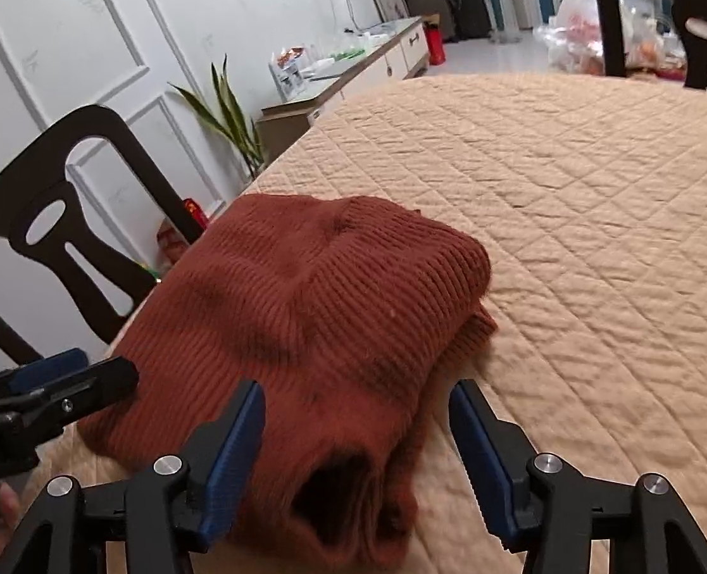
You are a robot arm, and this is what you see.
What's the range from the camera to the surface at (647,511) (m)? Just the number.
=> 0.053
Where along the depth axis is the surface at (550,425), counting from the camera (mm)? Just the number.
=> 143
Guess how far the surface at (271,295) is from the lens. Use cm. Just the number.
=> 18.3
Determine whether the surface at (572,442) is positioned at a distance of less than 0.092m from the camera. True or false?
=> false
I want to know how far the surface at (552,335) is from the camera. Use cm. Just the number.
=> 17.1
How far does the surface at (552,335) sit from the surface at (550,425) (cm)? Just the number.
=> 4.7
